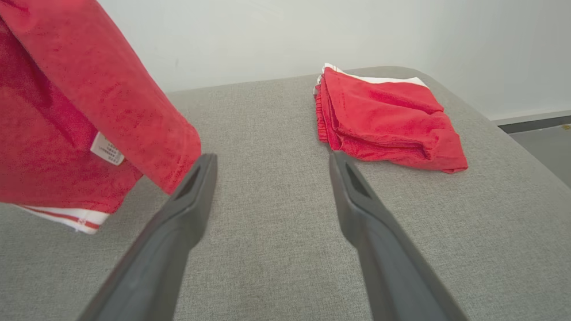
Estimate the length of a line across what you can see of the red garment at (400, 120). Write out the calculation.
Physical size ≈ 15.1 cm
Opposite edges: (316, 107), (452, 128)
Size in pixels = sqrt((452 - 316)^2 + (128 - 107)^2) = 138 px
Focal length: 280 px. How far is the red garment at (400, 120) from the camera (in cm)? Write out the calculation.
Depth = focal length * physical size / size in pixels = 280 * 15.1 / 138 = 30.6 cm
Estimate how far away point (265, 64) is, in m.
0.64
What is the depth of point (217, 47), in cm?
60.9
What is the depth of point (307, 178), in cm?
29.2
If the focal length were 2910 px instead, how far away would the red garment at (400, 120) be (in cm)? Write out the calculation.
Depth = focal length * physical size / size in pixels = 2910 * 15.1 / 138 = 318.4 cm
